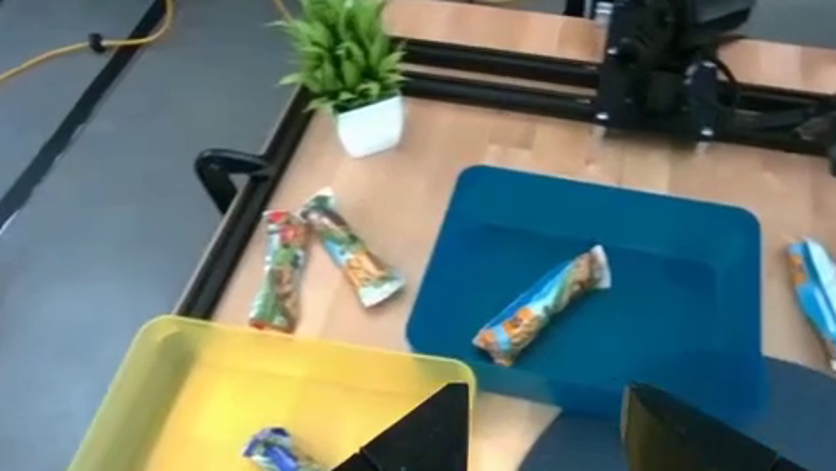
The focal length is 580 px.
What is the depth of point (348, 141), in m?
0.568
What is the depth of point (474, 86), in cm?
63.2
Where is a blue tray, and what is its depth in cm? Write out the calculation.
Position in the image: (662, 331)
Opposite edges: (577, 414), (614, 187)
Apparent size = sqrt((614 - 577)^2 + (414 - 187)^2) = 230 px
Real size: about 19.5 cm
Depth = focal length * real size / apparent size = 580 * 19.5 / 230 = 49.2 cm
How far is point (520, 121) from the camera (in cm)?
62.3
